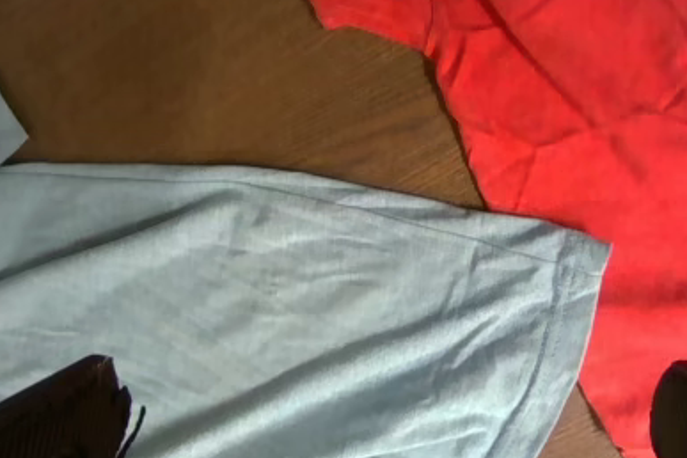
Quick one: in the hand's frame, is the cloth at (682,18) up or down from the tool line, and how far?
Answer: In the wrist camera image, the vertical offset of the cloth at (682,18) from the gripper's pointing line is 25 mm up.
How far forward, along the gripper's axis, is the cloth at (682,18) from the tips of the jaws?
Answer: Looking down the gripper's axis, the fingertips are behind the cloth at (682,18) by 221 mm.
how much left or right till im lined up with the cloth at (682,18)
Answer: For the fingers to line up with the cloth at (682,18), the hand should shift 145 mm to the right.
